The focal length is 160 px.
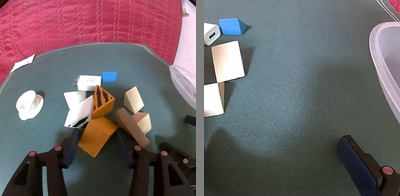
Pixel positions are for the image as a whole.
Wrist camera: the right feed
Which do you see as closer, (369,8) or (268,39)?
(268,39)

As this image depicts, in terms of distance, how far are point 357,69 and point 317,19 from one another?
0.386 ft

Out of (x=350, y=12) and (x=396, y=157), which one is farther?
(x=350, y=12)

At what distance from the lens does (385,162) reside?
0.375 ft

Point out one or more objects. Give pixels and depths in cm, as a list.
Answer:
- dark green mat (295, 39): 19.6 cm

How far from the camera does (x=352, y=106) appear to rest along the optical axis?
0.144 metres

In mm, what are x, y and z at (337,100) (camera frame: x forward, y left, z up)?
(146, -34, -2)

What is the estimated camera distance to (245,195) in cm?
9.2

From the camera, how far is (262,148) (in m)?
0.114

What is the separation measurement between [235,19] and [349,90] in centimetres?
16.3

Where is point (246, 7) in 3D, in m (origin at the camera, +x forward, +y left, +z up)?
(0.253, 0.100, 0.174)

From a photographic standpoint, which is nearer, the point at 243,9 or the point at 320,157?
the point at 320,157

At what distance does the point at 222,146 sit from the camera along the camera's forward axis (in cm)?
11.0

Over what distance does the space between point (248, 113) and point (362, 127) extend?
100mm

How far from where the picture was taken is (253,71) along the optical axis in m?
0.157

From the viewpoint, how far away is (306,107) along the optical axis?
0.139 m

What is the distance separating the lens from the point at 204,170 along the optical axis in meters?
0.096

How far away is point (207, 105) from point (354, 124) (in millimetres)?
131
